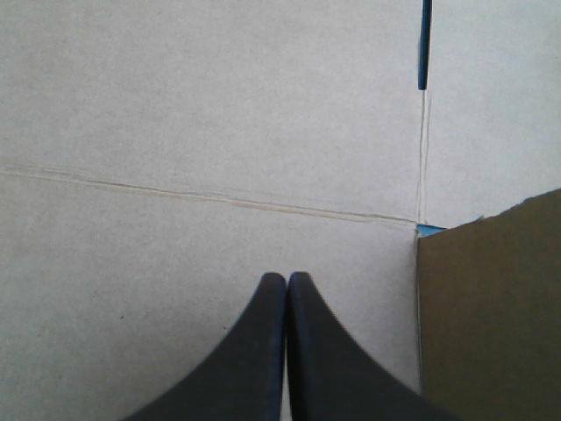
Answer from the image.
What's the approach distance from the fingertips to the brown board box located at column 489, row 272? (in mm)

Estimated 21 millimeters.

Gripper pointing at the brown board box with under 30 millimeters of offset from its axis?

Nope

